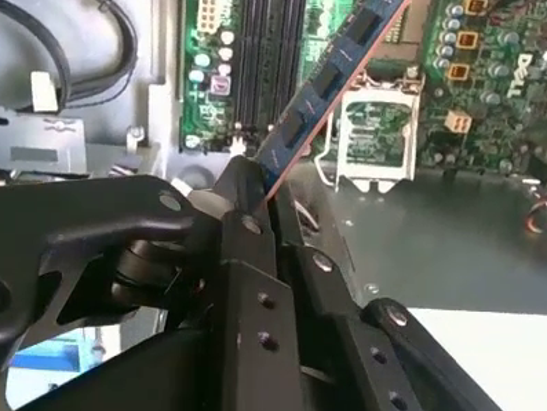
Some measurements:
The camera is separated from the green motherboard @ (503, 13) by 32.2 cm.
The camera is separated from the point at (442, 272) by 26.6 cm.
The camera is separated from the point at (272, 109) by 33.3 cm.
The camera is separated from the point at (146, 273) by 10.5 cm.
